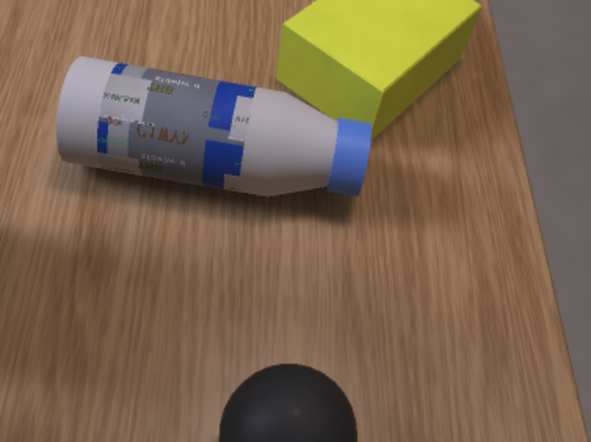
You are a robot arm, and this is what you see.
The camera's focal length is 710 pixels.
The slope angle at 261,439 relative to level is 34 degrees.
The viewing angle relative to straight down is 33 degrees.
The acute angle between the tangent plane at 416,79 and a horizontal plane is 90 degrees.
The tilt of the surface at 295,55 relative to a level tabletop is 90 degrees.
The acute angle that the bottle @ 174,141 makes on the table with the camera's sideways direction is 7 degrees.
